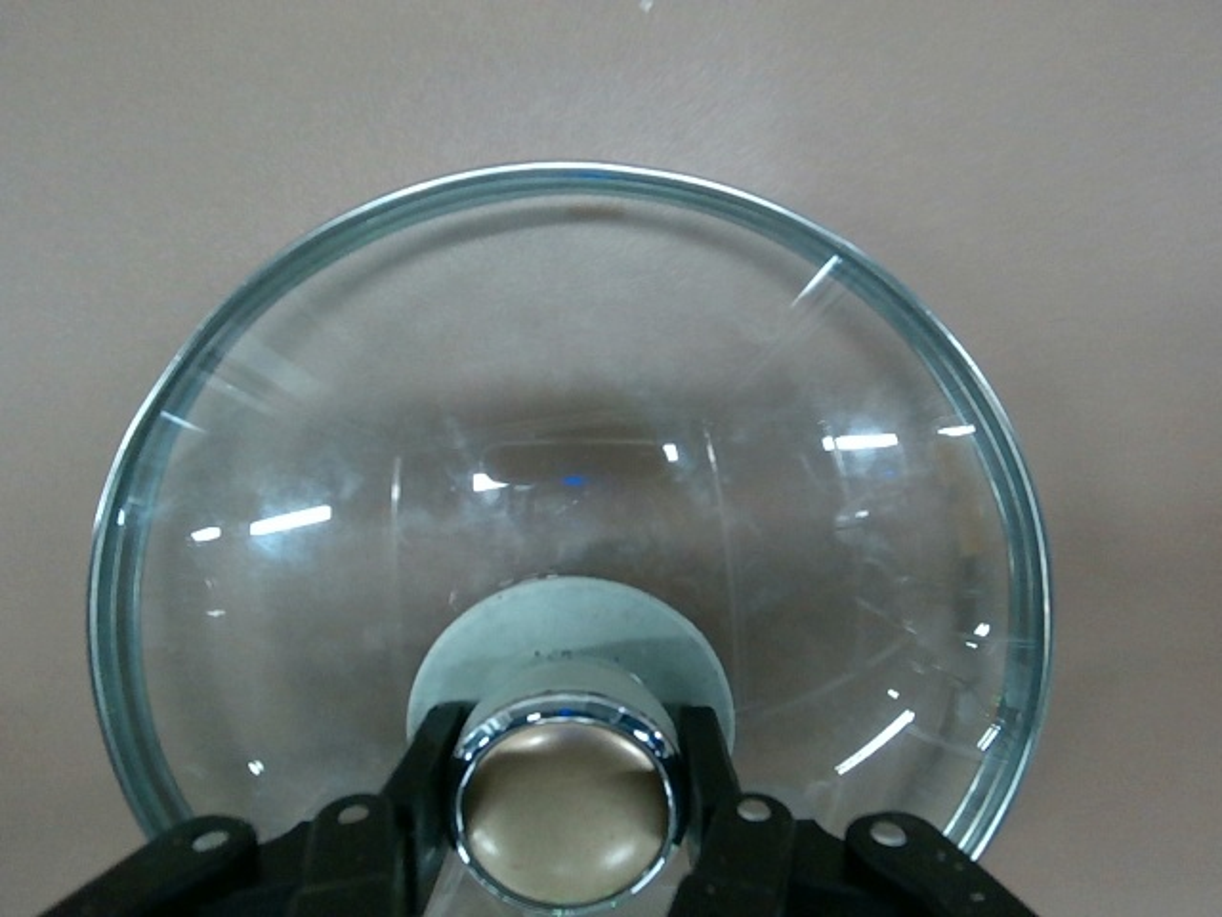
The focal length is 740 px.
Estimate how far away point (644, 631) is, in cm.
15.6
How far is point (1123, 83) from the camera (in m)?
0.192
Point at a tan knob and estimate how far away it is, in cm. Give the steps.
Location: (566, 816)
Edge pixels: (463, 814), (667, 814)
Apparent span = 667 − 463 = 204 px
Real span ≈ 3.6 cm
Distance = focal length × real span ÷ apparent span = 740 × 3.6 ÷ 204 = 13.1 cm
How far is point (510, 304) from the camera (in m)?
0.191
